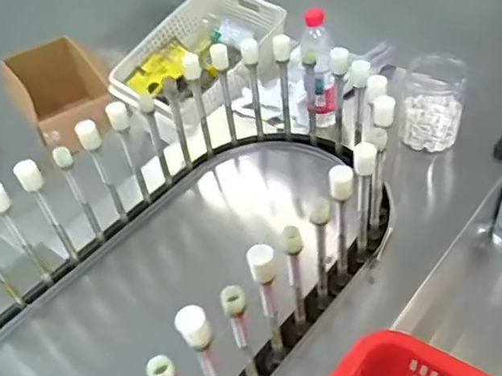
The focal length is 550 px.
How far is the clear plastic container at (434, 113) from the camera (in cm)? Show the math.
Edges: (426, 75), (426, 153)
Actual span ≈ 14.1 cm
Span in pixels = 153 - 75 = 78 px
Depth = focal length × actual span / span in pixels = 550 × 14.1 / 78 = 99.4 cm
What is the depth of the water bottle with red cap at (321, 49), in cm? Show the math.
Edges: (311, 7), (323, 115)
Actual span ≈ 19.5 cm
Span in pixels = √((323 - 311)² + (115 - 7)²) = 109 px
Depth = focal length × actual span / span in pixels = 550 × 19.5 / 109 = 98.4 cm
